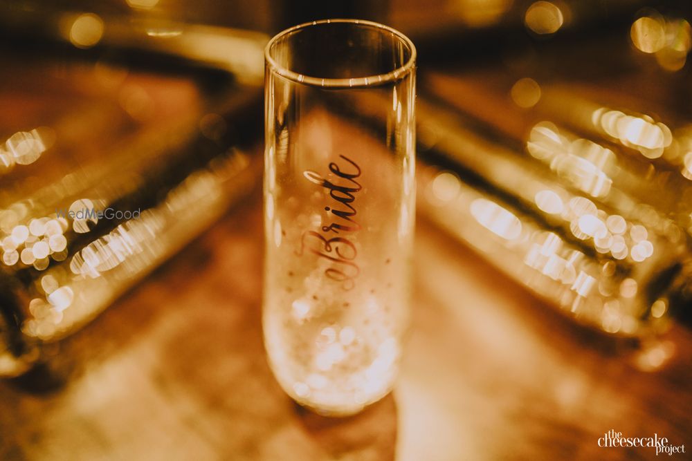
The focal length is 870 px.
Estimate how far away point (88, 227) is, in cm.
43.8
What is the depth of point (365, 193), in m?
0.333
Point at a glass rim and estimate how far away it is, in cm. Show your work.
Location: (342, 81)
Opposite edges: (264, 59), (415, 60)
Apparent span = sqrt((415 - 264)**2 + (60 - 59)**2) = 151 px
Actual span ~ 5.3 cm
Depth = focal length * actual span / apparent span = 870 * 5.3 / 151 = 30.5 cm
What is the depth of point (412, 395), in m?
0.393
